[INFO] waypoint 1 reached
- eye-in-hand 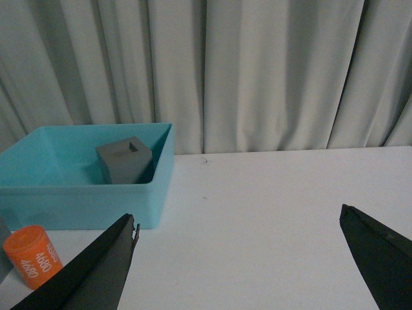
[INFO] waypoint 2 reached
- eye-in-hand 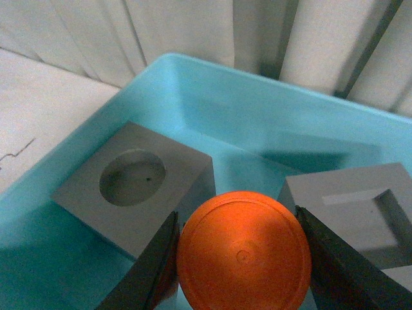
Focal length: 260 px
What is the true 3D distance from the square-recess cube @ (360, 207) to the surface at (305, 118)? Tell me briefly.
About 0.085 meters, straight-line.
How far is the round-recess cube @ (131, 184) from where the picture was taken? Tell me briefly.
I'd estimate 0.197 meters.
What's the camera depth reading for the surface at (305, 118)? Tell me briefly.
Approximately 0.219 meters.
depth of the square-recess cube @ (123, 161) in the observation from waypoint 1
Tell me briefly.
The camera is 0.477 meters from the square-recess cube @ (123, 161) in the observation from waypoint 1.
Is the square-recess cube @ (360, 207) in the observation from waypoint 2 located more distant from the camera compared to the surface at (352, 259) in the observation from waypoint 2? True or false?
True
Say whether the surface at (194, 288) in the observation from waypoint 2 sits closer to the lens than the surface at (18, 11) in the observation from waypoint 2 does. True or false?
True
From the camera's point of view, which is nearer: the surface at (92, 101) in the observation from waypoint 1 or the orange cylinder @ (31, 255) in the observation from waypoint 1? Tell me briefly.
The orange cylinder @ (31, 255) in the observation from waypoint 1, it seems.
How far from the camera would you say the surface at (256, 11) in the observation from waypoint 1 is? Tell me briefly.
The depth is 0.482 meters.
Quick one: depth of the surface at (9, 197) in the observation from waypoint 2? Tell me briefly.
The depth is 0.165 meters.
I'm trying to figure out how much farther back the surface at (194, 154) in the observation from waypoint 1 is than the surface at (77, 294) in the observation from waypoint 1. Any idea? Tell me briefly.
Approximately 0.597 meters.
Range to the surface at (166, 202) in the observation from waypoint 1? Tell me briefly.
Close to 0.506 meters.
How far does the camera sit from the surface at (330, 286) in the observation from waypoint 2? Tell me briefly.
About 0.075 meters.
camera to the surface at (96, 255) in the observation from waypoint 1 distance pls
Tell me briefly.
Its depth is about 0.075 meters.
